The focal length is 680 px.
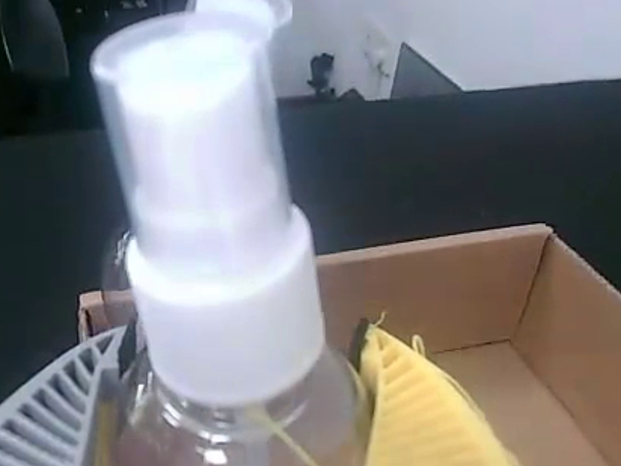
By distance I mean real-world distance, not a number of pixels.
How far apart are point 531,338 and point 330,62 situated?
1.26m

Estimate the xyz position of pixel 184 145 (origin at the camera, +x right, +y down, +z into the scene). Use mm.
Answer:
(-14, -10, 74)

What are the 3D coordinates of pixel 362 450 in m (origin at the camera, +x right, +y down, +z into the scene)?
(0.008, 0.033, 0.106)

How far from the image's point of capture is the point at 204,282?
0.276 feet

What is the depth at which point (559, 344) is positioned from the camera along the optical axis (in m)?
0.25

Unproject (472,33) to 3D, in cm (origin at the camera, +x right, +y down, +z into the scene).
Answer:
(24.5, -30.4, 108.1)

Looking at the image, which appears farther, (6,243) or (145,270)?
(6,243)

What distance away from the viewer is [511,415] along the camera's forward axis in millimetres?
251

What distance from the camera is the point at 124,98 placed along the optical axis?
0.07 metres

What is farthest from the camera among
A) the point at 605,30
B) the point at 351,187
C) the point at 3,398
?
the point at 605,30

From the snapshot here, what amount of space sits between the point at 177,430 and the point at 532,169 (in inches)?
13.65

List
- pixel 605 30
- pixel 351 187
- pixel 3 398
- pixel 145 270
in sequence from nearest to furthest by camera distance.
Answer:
1. pixel 145 270
2. pixel 3 398
3. pixel 351 187
4. pixel 605 30

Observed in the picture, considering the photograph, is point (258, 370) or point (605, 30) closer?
point (258, 370)

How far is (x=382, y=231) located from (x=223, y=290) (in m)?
0.26

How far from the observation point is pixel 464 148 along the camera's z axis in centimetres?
42.1

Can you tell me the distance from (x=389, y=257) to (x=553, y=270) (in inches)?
2.27

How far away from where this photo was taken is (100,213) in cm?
33.3

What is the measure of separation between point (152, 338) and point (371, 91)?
1362mm

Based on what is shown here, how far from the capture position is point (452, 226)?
0.35 metres

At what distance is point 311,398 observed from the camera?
101 mm

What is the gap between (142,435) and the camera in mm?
101

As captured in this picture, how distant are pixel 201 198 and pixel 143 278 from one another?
16 mm

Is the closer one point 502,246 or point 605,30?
point 502,246
